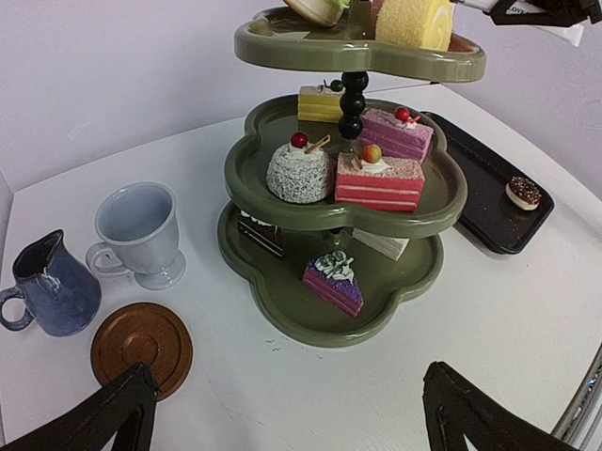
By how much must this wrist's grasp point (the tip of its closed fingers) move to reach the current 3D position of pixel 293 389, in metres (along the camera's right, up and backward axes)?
(0.002, -0.105, -0.176)

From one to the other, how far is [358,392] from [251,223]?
22.8cm

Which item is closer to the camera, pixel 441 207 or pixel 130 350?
pixel 441 207

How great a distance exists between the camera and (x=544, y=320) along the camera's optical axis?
1.029 feet

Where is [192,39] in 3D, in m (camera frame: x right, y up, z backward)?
(-0.173, 0.313, -0.479)

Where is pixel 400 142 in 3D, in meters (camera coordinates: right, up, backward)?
(0.103, 0.073, -0.285)

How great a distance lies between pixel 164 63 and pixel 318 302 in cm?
46.2

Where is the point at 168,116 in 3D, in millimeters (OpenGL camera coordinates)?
(-232, 196, -552)

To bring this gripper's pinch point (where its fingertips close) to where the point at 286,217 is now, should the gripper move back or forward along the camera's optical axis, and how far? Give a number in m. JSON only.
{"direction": "forward", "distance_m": 0.135}

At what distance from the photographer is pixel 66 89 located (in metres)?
0.41

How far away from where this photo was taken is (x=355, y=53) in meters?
0.16

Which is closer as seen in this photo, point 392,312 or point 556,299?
point 392,312

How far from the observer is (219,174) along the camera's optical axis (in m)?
0.48

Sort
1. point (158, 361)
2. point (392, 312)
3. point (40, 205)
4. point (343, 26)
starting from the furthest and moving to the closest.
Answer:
point (40, 205), point (392, 312), point (158, 361), point (343, 26)

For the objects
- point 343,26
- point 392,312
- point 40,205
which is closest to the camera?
point 343,26

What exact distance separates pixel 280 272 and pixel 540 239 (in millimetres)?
424

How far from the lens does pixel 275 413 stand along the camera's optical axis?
25.2 centimetres

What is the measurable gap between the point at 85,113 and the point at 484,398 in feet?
2.01

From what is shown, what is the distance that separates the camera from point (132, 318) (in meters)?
0.30

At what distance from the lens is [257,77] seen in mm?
596

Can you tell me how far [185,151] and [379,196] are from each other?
0.39 m

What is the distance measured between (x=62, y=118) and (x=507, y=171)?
82.2 cm

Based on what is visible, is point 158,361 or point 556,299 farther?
point 556,299

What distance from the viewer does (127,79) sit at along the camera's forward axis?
0.46 meters

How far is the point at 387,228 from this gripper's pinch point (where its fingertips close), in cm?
15.9

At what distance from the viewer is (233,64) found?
55.2 centimetres

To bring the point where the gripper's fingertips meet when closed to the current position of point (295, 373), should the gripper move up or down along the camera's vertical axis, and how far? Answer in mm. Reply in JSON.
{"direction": "down", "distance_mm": 94}
